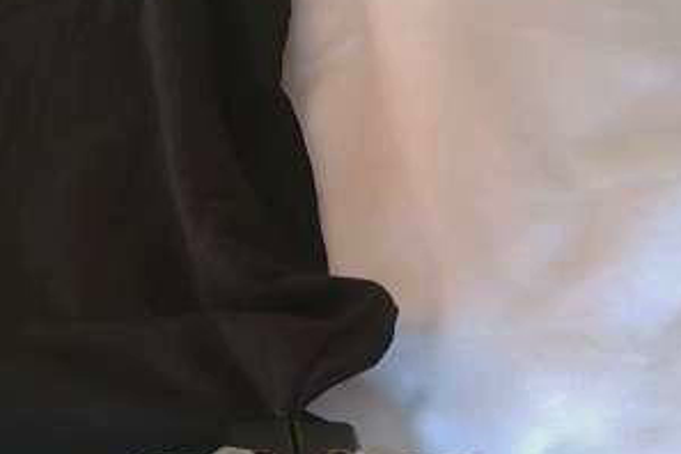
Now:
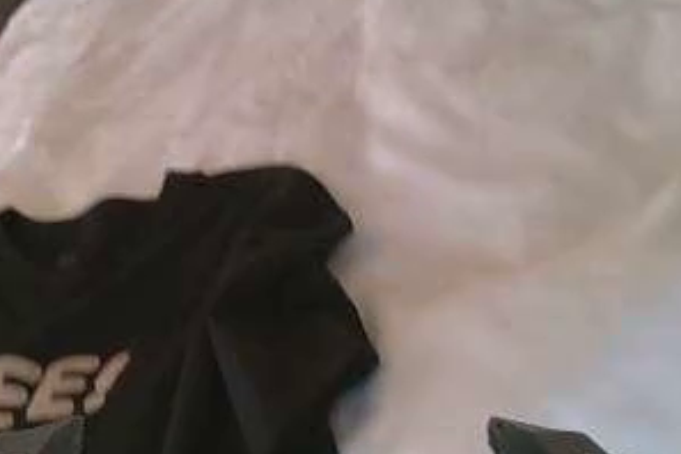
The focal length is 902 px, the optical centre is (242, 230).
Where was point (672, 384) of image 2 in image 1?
out of view
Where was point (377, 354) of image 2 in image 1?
out of view
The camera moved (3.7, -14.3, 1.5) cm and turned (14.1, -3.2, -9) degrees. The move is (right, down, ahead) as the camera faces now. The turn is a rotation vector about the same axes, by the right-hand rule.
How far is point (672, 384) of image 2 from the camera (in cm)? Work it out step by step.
In image 1: out of view, so can't triangulate
Depth: about 37.4 cm
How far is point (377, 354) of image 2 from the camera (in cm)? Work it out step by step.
In image 1: out of view, so can't triangulate
Depth: about 45.2 cm
